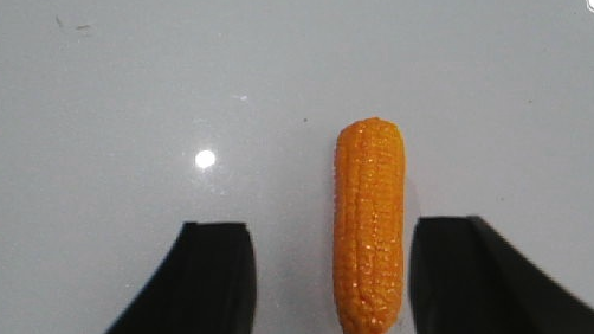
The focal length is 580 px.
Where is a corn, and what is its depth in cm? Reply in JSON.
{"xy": [368, 231], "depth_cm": 31.9}
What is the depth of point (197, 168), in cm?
39.0
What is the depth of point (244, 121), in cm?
41.1
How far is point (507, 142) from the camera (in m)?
0.398
